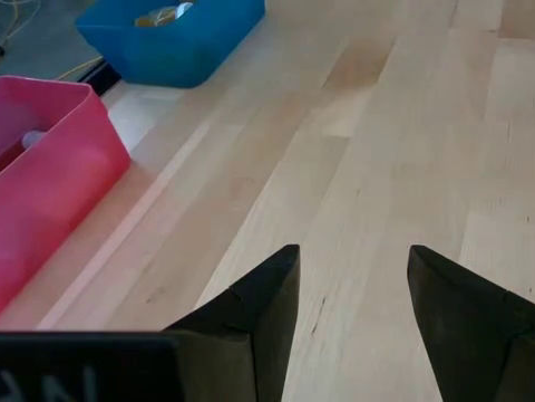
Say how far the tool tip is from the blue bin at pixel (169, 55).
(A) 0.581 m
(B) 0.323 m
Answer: B
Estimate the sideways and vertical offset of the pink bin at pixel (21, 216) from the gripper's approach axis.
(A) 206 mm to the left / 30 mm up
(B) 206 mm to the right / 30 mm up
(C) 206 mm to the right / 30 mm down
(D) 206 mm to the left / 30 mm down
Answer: D
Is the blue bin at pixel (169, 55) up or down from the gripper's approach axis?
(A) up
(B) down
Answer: A
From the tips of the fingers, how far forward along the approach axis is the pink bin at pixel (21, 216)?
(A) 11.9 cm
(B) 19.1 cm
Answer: A
